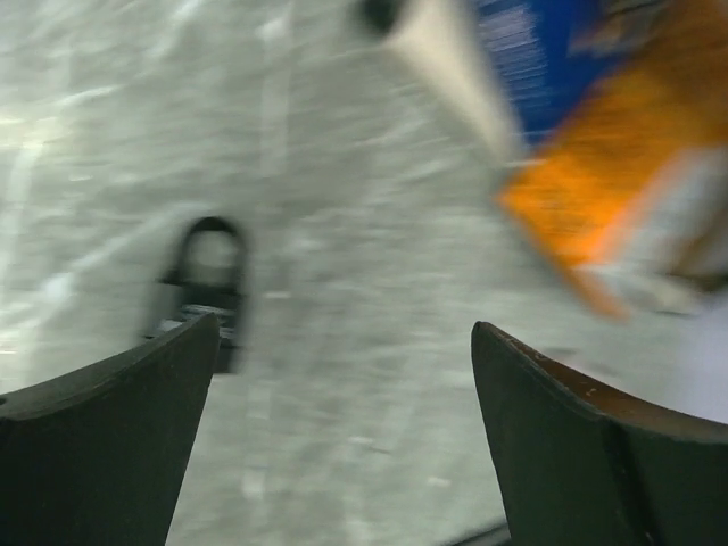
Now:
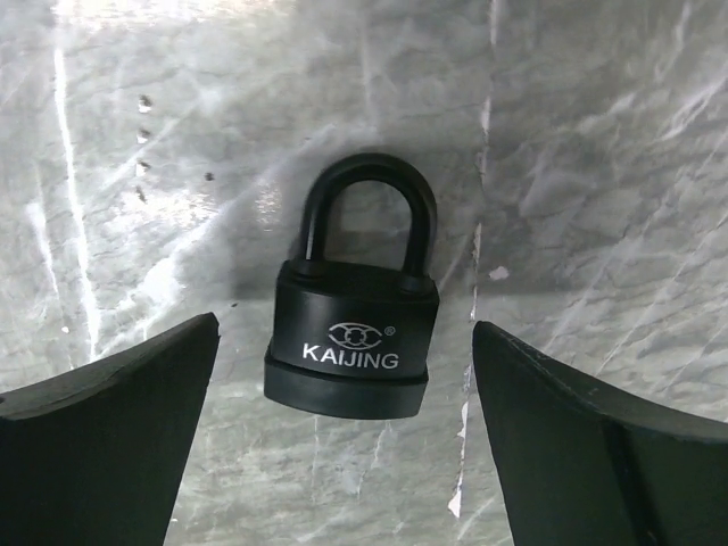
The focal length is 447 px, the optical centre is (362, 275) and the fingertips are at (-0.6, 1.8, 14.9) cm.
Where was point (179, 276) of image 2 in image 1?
[75, 286]
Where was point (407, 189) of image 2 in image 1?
[231, 239]
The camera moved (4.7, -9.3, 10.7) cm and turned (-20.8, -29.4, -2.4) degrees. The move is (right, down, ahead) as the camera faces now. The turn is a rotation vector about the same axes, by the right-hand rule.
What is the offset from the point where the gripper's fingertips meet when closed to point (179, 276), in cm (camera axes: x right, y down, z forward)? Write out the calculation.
Match in image 1: (75, 286)
Lens distortion: small
With the camera's turn undone = (75, 286) rotated by (20.8, 29.4, 2.4) degrees = (334, 120)
Parallax in y = 120 − 276 = -156 px
Pixels from centre = 120 − 275 = -155 px
Depth = (focal length × move down − pixels from centre × move ahead) / parallax = (447 × (-9.3) − (-155) × 10.7) / (-156) = (-4157.1 − (-1658.5)) / (-156) = -2498.6 / (-156) = 16.0 cm
Right of the camera = (x − centre x) × depth / focal length = (179 − 362) × 16.0 / 447 = -6.6 cm
Down from the camera = (y − centre y) × depth / focal length = (276 − 275) × 16.0 / 447 = 0.0 cm
Offset = (right, down, depth) − fingertips = (-6.6, 0.0, 16.0) − (-0.6, 1.8, 14.9) = (-6.0, -1.8, 1.1) cm
Would the fingertips close on that exact spot? no
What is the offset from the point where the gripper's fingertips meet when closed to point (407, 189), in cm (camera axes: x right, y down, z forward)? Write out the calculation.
Match in image 1: (231, 239)
Lens distortion: small
With the camera's turn undone = (231, 239) rotated by (20.8, 29.4, 2.4) degrees = (473, 60)
Parallax in y = 60 − 189 = -129 px
Pixels from centre = 60 − 275 = -215 px
Depth = (focal length × move down − pixels from centre × move ahead) / parallax = (447 × (-9.3) − (-215) × 10.7) / (-129) = (-4157.1 − (-2300.5)) / (-129) = -1856.6 / (-129) = 14.4 cm
Right of the camera = (x − centre x) × depth / focal length = (407 − 362) × 14.4 / 447 = 1.4 cm
Down from the camera = (y − centre y) × depth / focal length = (189 − 275) × 14.4 / 447 = -2.8 cm
Offset = (right, down, depth) − fingertips = (1.4, -2.8, 14.4) − (-0.6, 1.8, 14.9) = (2.0, -4.6, -0.5) cm
Would the fingertips close on that exact spot? no
